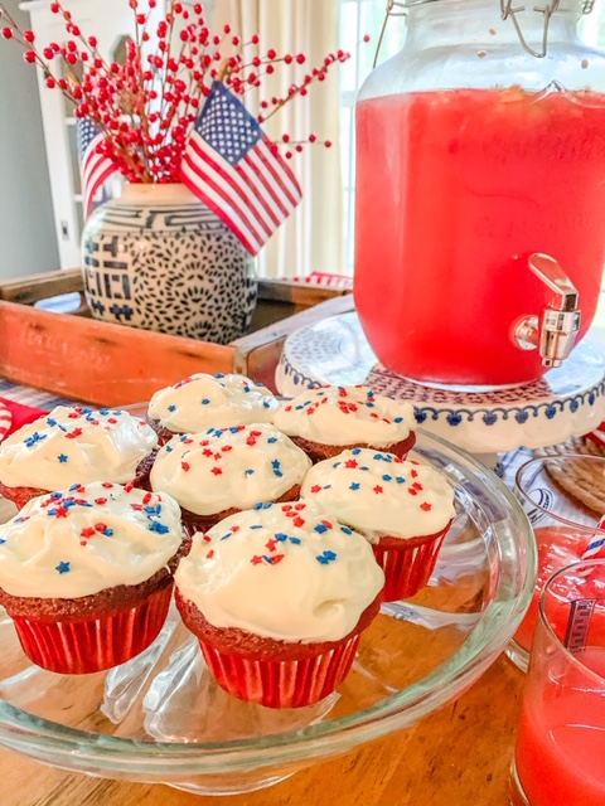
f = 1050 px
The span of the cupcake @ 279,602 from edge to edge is 7 centimeters.
